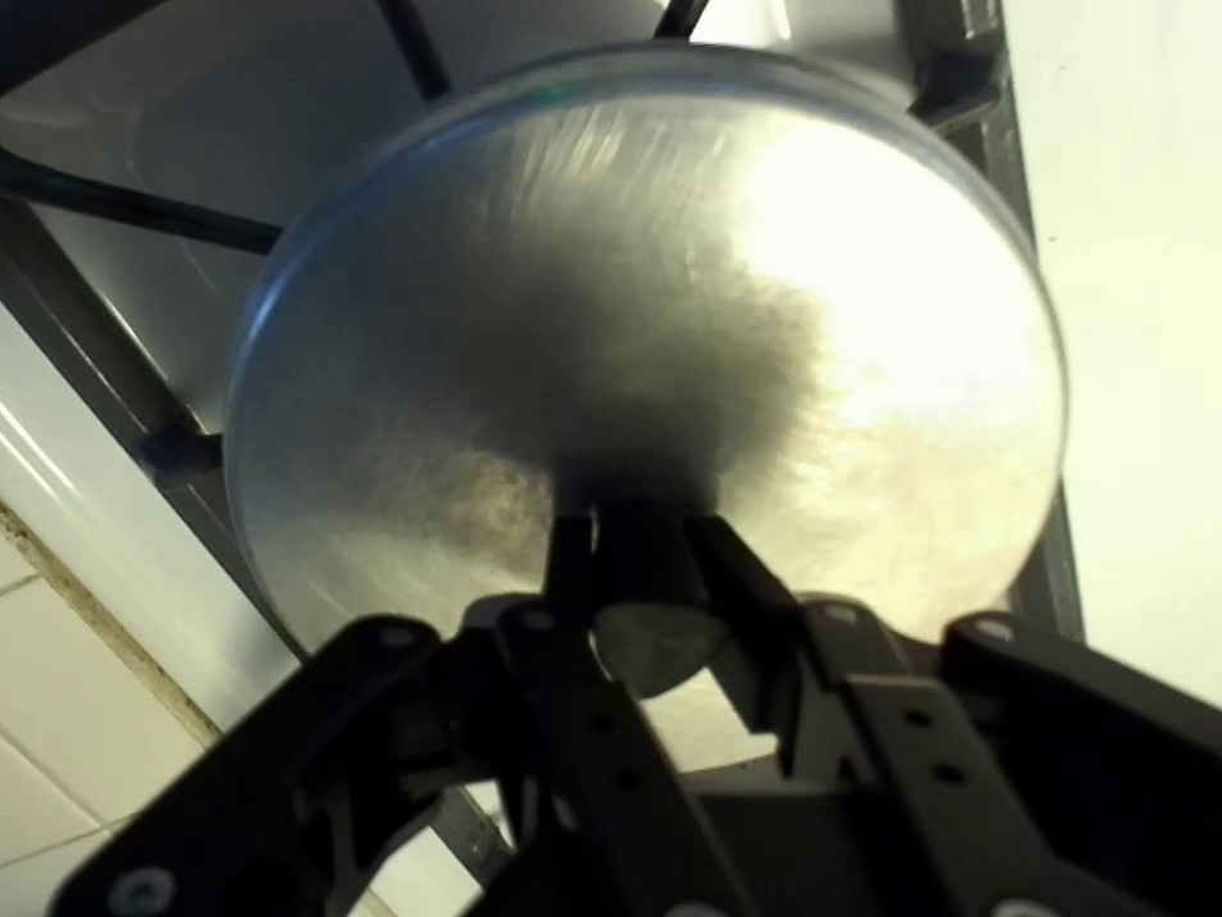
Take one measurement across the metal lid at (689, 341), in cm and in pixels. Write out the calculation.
Real span: about 13.4 cm
Edges: (235, 350), (1058, 335)
Apparent span = sqrt((1058 - 235)^2 + (350 - 335)^2) = 823 px
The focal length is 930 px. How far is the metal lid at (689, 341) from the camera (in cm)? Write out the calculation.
Distance from the camera = focal length * real span / apparent span = 930 * 13.4 / 823 = 15.1 cm
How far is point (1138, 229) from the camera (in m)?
0.268
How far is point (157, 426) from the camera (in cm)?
28.2
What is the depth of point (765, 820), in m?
0.092
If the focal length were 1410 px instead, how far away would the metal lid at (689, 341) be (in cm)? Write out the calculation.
Distance from the camera = focal length * real span / apparent span = 1410 * 13.4 / 823 = 23.0 cm
